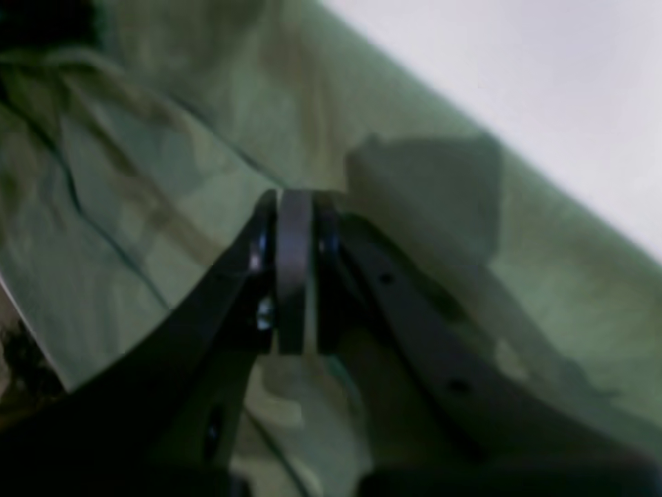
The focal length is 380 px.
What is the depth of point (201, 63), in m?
0.158
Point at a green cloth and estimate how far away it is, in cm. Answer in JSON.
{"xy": [232, 99], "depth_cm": 15.3}
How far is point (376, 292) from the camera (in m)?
0.077
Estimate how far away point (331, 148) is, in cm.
13.6
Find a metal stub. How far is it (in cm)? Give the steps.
Pixel: (296, 212)
Opposite edges: (289, 354), (296, 190)
Apparent span = sqrt((296 - 289)**2 + (354 - 190)**2) = 164 px
Real span ~ 4.3 cm
Depth = focal length * real span / apparent span = 380 * 4.3 / 164 = 10.0 cm
